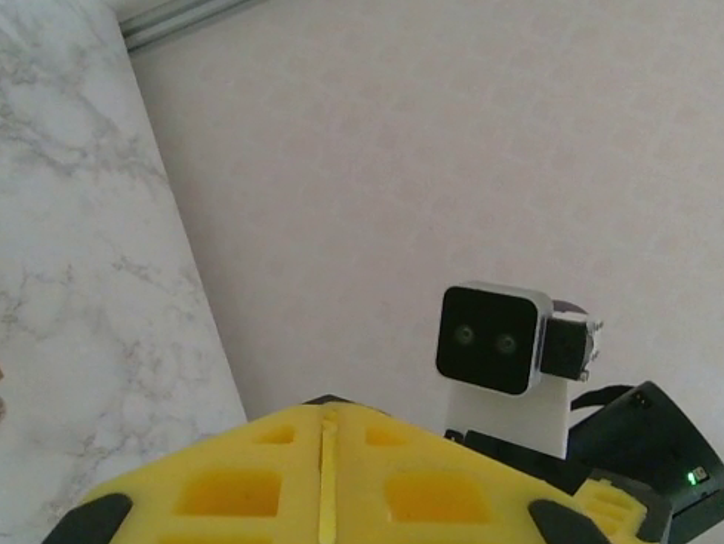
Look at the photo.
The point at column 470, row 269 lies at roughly 707 mm from the camera.
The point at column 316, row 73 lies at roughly 721 mm from the camera.
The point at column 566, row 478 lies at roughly 210 mm from the camera.
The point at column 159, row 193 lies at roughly 638 mm from the camera.
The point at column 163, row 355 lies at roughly 511 mm from the camera.
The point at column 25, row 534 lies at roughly 287 mm from the camera.
